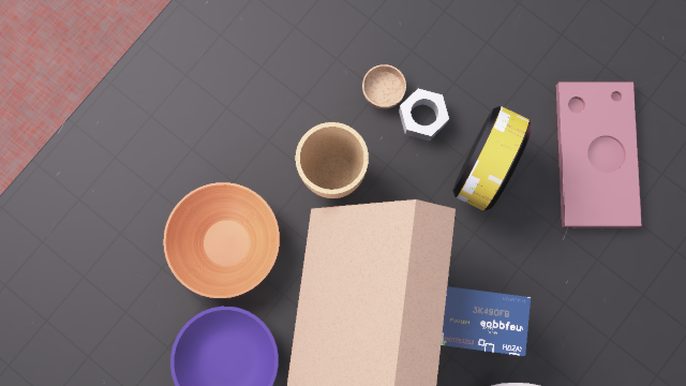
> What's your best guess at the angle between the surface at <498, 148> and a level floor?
Around 1°.
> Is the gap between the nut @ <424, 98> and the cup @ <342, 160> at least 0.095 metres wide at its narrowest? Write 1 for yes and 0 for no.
0
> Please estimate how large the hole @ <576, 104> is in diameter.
Around 0.015 metres.
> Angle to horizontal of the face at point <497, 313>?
Around 0°.
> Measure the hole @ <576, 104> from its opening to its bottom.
Around 0.006 metres.
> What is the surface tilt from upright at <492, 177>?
Around 57°.
